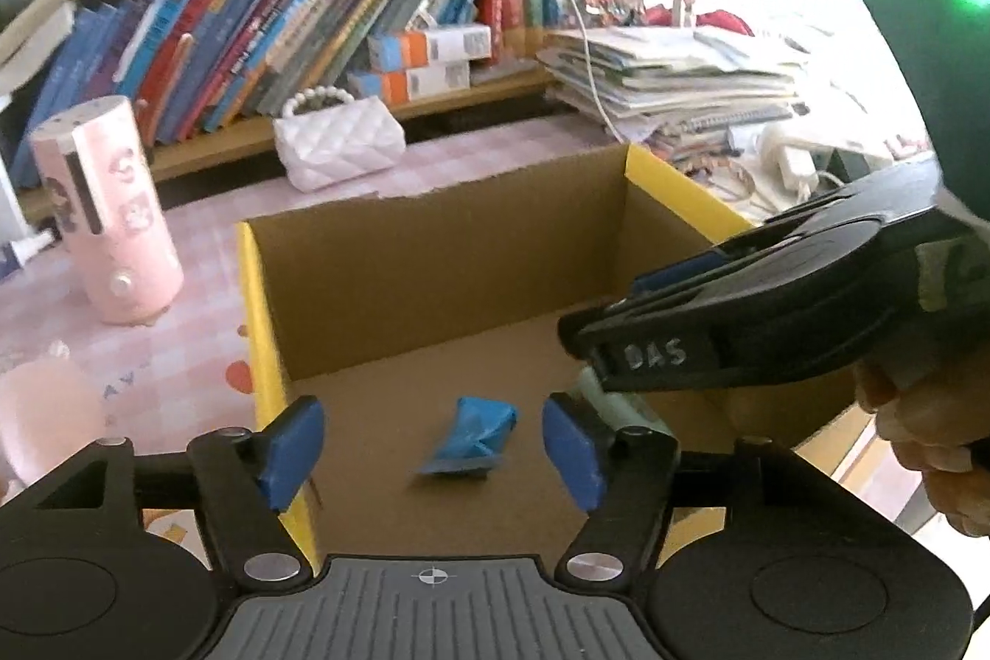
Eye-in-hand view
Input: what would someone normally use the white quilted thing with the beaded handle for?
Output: it's a small handbag, used for carrying little personal items.
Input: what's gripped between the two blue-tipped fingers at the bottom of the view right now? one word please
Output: nothing
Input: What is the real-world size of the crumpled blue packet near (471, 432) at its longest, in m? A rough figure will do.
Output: 0.05 meters
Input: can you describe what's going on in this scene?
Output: an open cardboard box with yellow edges sits on a pink checked tablecloth, with a small blue packet inside it. a black gripper with blue pads is in front of the box, and a second gripper marked 'das' reaches in from the right with a hand holding it. behind the box there's a row of books, a white quilted bag, a pink cylinder and a messy stack of papers.
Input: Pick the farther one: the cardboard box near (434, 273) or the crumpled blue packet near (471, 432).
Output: the cardboard box
